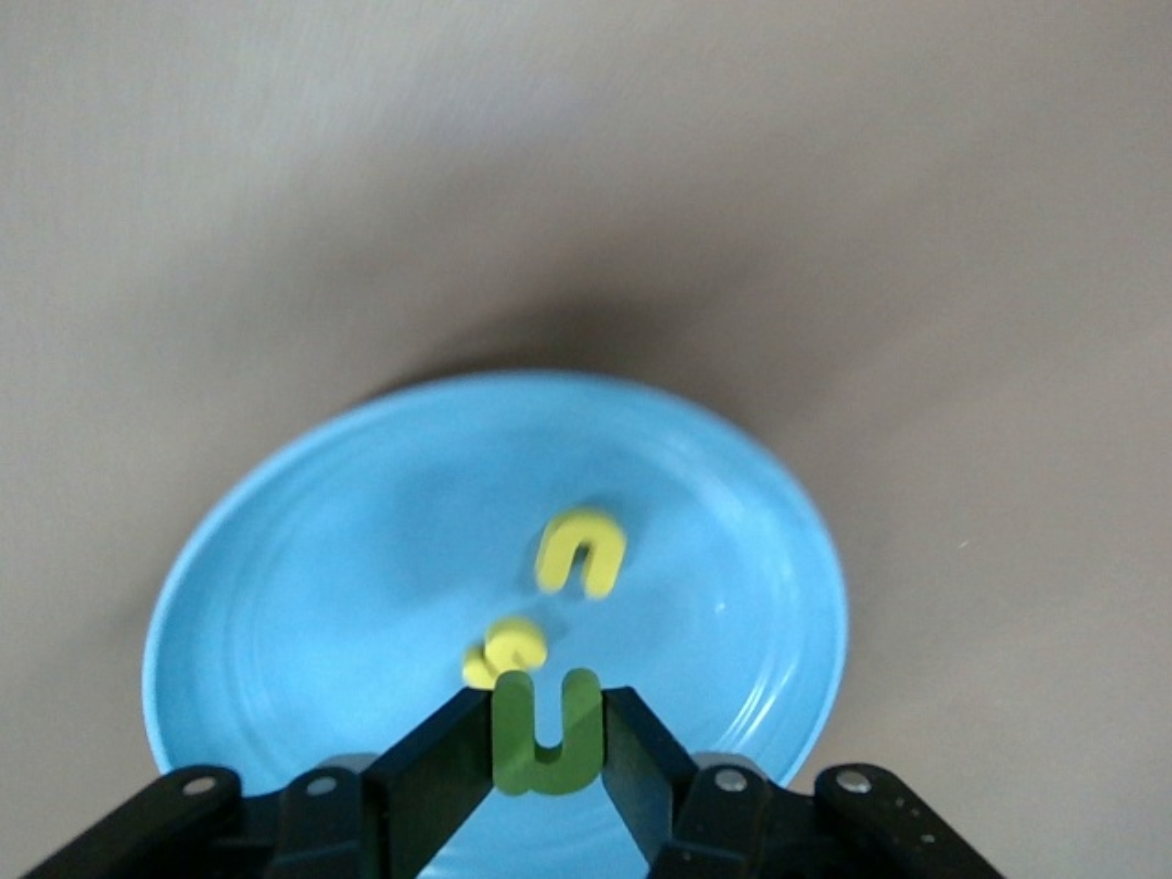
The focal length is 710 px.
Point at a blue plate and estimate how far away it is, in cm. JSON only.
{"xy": [323, 605], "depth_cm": 20.5}
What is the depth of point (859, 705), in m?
0.267
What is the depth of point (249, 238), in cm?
17.0
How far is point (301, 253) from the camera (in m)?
0.173
